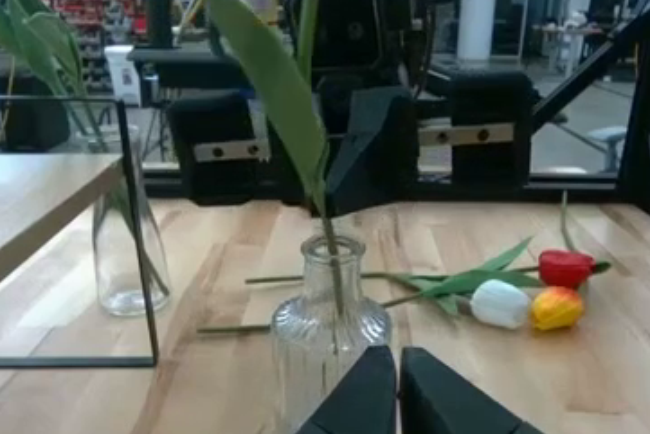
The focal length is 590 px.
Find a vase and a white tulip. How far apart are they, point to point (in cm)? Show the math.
Vase: at (326, 330), depth ≈ 25.9 cm
White tulip: at (503, 303), depth ≈ 43.4 cm
Difference in the image plane ≈ 12.6 cm
Depth difference = 43.4 − 25.9 = 17.5 cm
Straight-line distance = √(difference in the image plane² + depth difference²) = √(12.6² + 17.5²) = 21.6 cm
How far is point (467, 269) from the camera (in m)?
0.527
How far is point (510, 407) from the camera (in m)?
0.354
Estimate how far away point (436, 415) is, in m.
0.078
